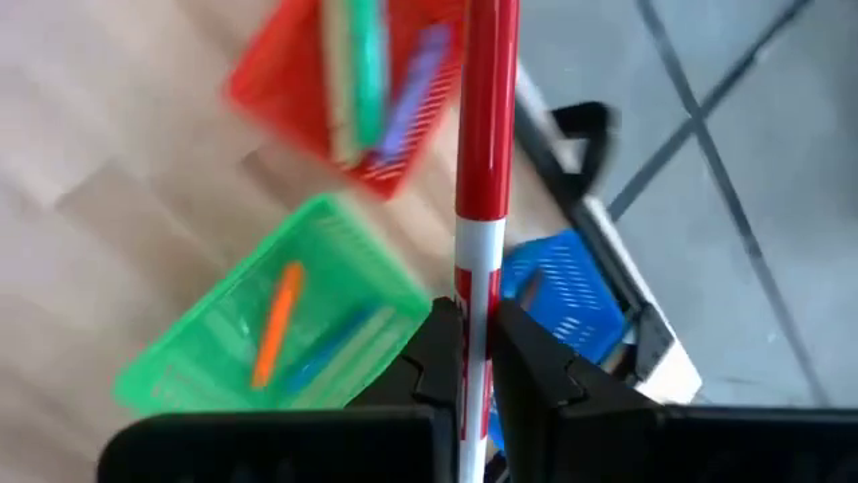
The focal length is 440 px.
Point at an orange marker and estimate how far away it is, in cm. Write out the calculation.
Location: (290, 287)
Endpoints: (255, 386), (298, 263)
Apparent size = √((298 - 255)² + (386 - 263)²) = 130 px
Real size ≈ 9.1 cm
Distance from the camera = focal length · real size / apparent size = 440 · 9.1 / 130 = 30.8 cm
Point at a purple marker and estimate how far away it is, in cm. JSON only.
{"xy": [433, 42], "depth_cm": 30.3}
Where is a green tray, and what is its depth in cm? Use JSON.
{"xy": [189, 373], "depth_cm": 28.3}
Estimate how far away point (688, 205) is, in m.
1.487
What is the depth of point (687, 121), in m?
1.440
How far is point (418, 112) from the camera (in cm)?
28.7
